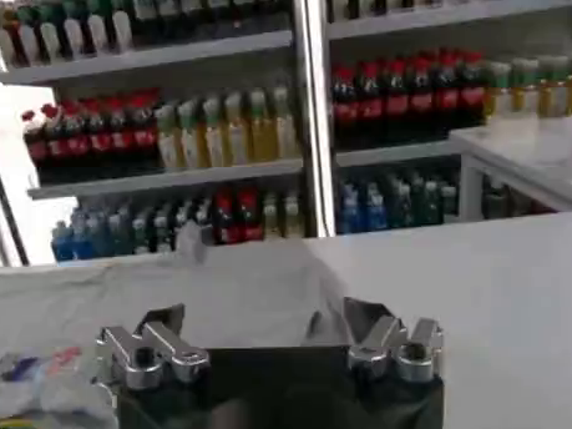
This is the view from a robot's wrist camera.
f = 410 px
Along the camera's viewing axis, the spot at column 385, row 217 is 1.3 meters out.
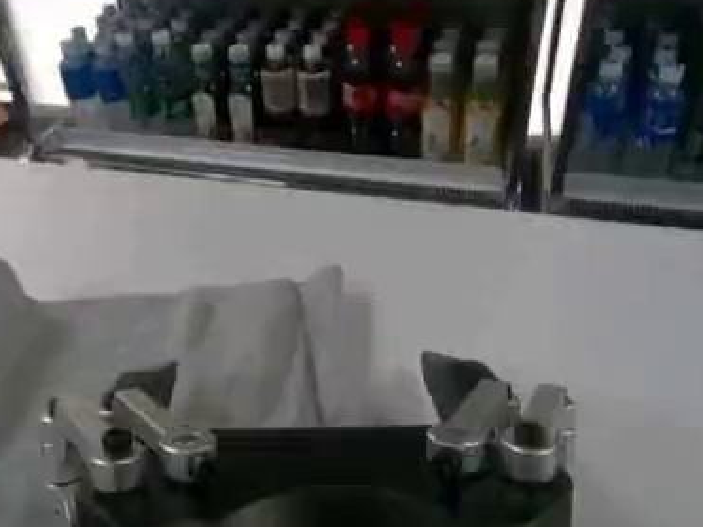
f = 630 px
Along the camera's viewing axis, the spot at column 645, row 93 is 1.0 meters out.
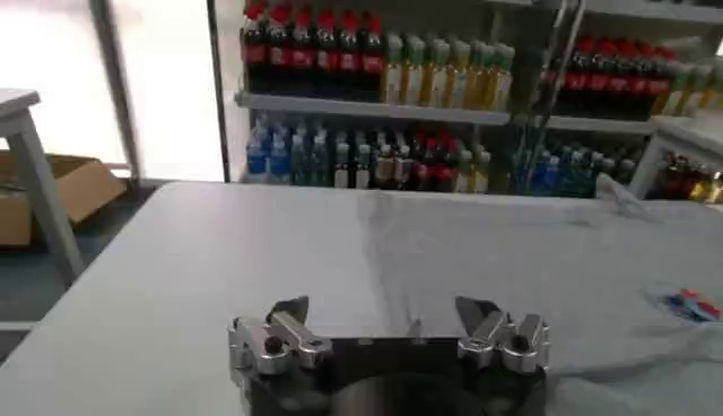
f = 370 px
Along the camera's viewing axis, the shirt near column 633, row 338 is 0.3 meters out.
